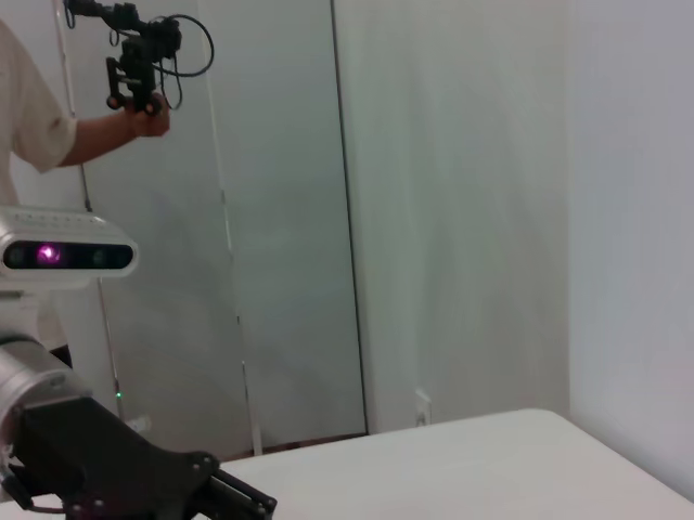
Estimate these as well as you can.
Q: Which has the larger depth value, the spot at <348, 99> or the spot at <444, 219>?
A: spot at <348, 99>
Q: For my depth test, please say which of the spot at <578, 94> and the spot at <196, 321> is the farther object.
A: spot at <196, 321>
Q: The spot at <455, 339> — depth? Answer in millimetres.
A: 1171
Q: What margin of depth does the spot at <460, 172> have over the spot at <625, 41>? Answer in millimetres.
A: 463
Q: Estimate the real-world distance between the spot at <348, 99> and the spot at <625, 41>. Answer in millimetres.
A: 986
